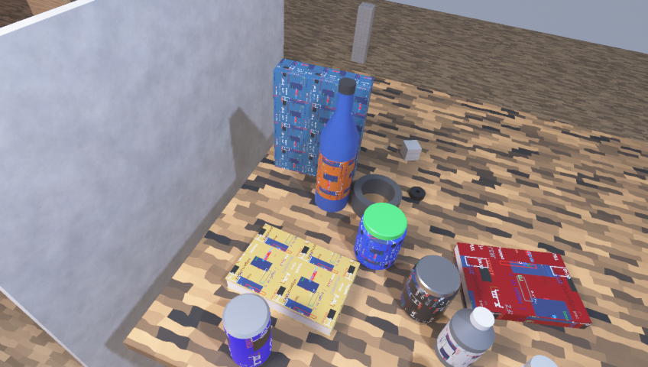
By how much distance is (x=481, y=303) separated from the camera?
64.7 centimetres

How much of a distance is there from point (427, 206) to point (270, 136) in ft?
2.70

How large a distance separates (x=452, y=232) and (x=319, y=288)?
13.50 inches

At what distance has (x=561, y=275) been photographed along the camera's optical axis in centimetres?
70.4

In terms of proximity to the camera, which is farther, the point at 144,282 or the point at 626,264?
the point at 144,282

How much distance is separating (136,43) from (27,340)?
137.9 centimetres

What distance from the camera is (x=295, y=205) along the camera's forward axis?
809mm

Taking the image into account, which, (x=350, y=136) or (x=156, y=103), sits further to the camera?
(x=156, y=103)

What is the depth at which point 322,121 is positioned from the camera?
0.76m

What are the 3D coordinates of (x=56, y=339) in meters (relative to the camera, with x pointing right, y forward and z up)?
(-0.537, 0.718, -0.312)

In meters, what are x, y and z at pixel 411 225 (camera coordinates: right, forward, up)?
(0.194, 0.795, -0.093)

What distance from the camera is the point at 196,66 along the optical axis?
87.3 cm

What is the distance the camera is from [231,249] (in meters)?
0.71

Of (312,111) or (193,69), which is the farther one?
(193,69)

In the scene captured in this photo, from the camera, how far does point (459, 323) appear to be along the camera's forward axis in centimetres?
53.6

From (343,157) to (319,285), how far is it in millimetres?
243

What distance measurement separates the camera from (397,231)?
638mm

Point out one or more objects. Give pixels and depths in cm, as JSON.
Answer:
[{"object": "bottle", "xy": [338, 152], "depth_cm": 68.1}, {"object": "gear", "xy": [416, 193], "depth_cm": 84.7}, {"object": "book", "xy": [295, 277], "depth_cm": 64.3}, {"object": "block", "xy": [410, 150], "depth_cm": 92.7}]
